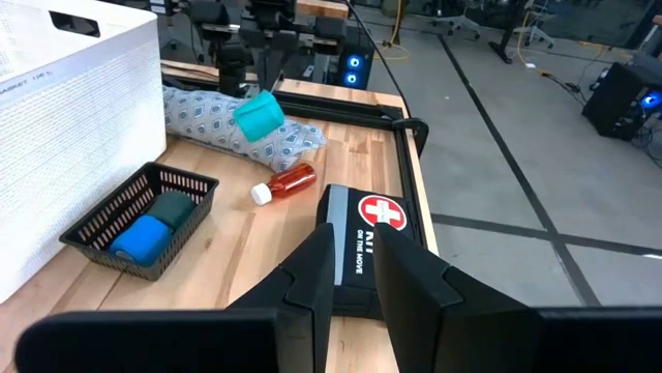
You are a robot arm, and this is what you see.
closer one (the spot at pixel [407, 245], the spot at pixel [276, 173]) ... the spot at pixel [407, 245]
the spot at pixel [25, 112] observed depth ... 32.8 centimeters
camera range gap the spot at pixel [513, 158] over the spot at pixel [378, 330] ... 200.0 centimeters
